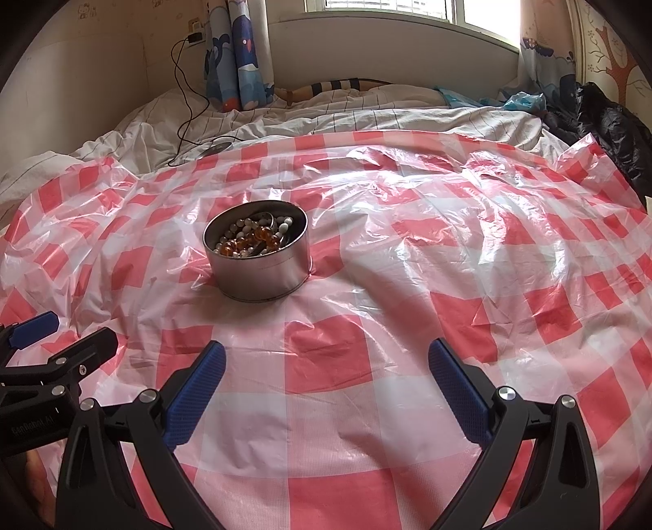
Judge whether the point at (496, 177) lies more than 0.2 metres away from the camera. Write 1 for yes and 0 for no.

1

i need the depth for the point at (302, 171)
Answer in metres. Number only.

0.362

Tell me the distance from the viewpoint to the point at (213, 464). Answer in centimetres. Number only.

11.0

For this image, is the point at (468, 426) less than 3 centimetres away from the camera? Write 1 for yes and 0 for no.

0

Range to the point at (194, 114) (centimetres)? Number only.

61.5

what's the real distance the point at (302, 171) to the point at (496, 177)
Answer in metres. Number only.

0.353

